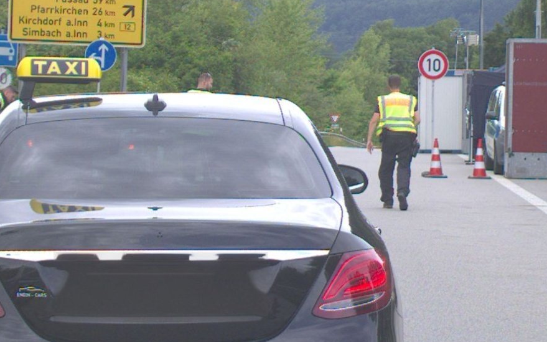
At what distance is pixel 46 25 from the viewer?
51534 millimetres

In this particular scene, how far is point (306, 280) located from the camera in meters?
7.08

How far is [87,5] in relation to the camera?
51621 millimetres

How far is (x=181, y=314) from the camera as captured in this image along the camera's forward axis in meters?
7.13

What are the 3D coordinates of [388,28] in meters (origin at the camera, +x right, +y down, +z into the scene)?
(2.25, -2.76, 41.71)

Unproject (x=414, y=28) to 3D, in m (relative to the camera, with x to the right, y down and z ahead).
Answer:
(2.77, -2.76, 41.70)

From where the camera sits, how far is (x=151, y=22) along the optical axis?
170 ft

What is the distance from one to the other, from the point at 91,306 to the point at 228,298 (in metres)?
0.56

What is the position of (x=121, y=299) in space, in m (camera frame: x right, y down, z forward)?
(-0.50, 0.42, 7.11)

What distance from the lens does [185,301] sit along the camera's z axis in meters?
7.20

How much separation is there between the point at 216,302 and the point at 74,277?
50 centimetres

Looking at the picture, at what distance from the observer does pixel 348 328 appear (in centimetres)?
711

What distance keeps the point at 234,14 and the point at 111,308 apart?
56763 millimetres

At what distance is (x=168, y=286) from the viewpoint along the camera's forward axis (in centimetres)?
719

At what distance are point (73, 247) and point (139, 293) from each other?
31 cm

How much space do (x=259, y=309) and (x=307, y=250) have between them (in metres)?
0.26

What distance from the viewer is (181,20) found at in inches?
2497
